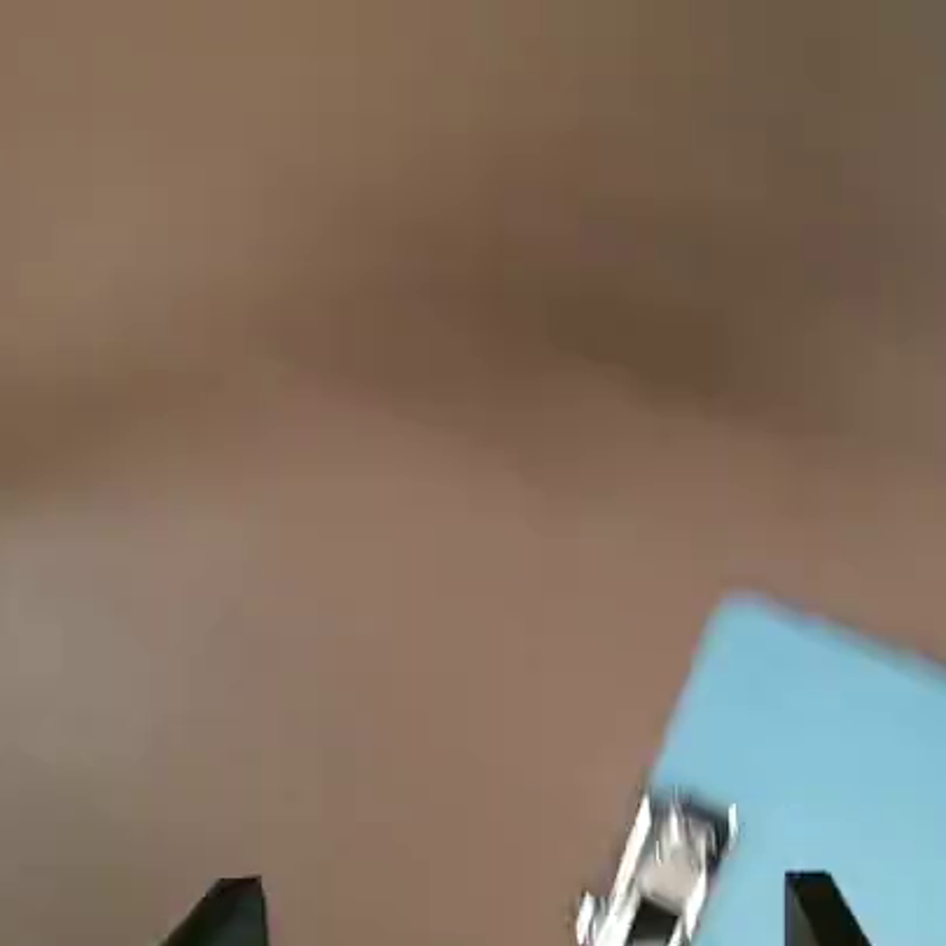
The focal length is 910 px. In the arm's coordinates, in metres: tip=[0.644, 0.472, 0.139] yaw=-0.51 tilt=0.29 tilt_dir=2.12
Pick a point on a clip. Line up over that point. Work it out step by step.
Clip: pixel (636, 935)
Spot straight below the gripper: (662, 749)
Gap right in the picture ≈ -0.009 m
Gap up in the picture ≈ -0.058 m
Picture right, in the arm's axes = (cos(yaw), sin(yaw)) = (cos(-0.51), sin(-0.51)) = (0.873, -0.488)
Picture up, in the arm's axes = (-sin(yaw), cos(yaw)) = (0.488, 0.873)
Move = gap right × picture right + gap up × picture up = -0.009 × (0.873, -0.488) + (-0.058) × (0.488, 0.873) = (-0.036, -0.046) m
Goal = tip + move = (0.644, 0.472) + (-0.036, -0.046) = (0.608, 0.426) m
Distance to move = √((-0.036)² + (-0.046)²) = 0.058 m
Lined up to begin with (within 0.02 m)? 0.058 ≥ 0.02, so no
